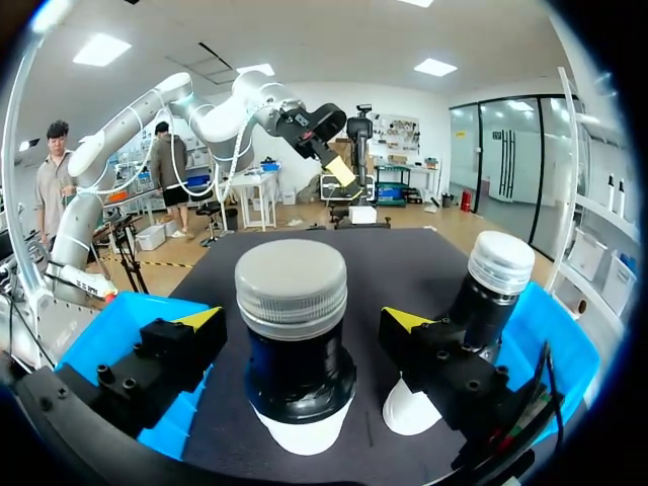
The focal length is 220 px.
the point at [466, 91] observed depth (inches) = 112.0
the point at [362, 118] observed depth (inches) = 86.2
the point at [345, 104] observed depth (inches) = 146.2
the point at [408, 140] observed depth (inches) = 155.6
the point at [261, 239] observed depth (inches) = 23.0
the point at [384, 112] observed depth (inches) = 147.8
